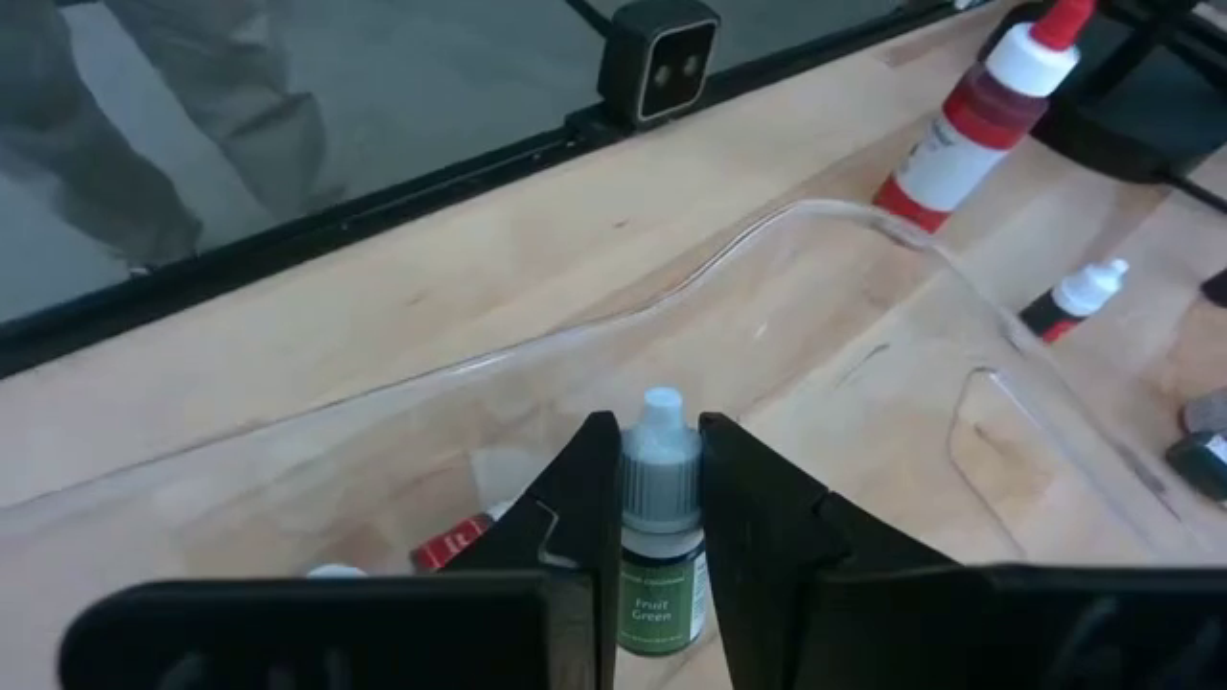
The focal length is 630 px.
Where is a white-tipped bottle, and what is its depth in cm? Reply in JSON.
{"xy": [662, 583], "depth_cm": 9.9}
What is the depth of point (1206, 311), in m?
0.320
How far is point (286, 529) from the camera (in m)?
0.181
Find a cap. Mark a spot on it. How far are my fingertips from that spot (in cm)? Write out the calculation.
Where the fingertips would meet: at (670, 449), depth ≈ 10.9 cm
Cap: at (662, 443), depth ≈ 9.7 cm
Ahead = object depth − fingertip depth = 9.7 − 10.9 = -1.2 cm
Right of the fingertips ≈ -0.2 cm
Down from the fingertips ≈ -0.3 cm
Distance = √(ahead² + right² + down²) = √((-1.2)² + (-0.2)² + (-0.3)²) = 1.3 cm
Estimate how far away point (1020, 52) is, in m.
0.234
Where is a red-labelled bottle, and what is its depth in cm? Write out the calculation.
Position in the image: (994, 106)
Edge pixels: (960, 83), (1025, 135)
Span in the image = √((1025 − 960)² + (135 − 83)²) = 83 px
True span ≈ 3.3 cm
Depth = focal length × true span / span in the image = 630 × 3.3 / 83 = 25.0 cm
